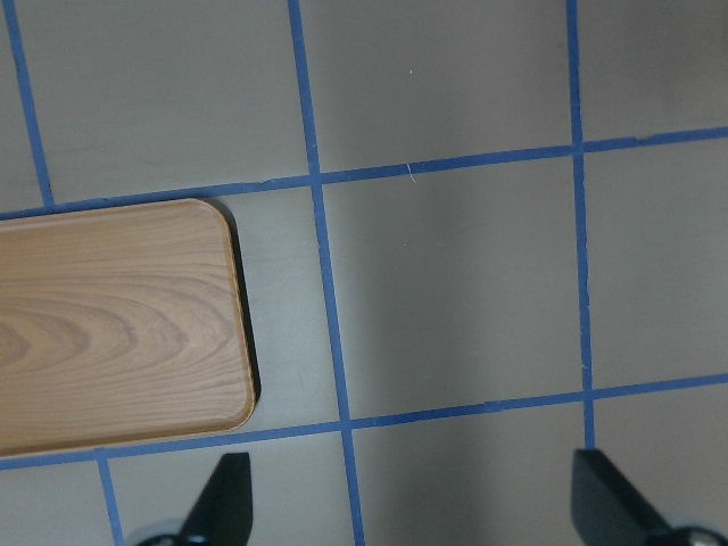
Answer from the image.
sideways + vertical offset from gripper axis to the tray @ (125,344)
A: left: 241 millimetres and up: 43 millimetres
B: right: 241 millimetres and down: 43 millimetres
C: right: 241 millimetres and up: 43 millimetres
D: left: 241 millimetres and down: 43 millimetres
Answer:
D
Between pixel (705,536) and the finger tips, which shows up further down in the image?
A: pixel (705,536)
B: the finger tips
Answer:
A
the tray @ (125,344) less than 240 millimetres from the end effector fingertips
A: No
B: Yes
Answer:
A
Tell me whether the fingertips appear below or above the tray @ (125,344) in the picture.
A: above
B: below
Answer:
B
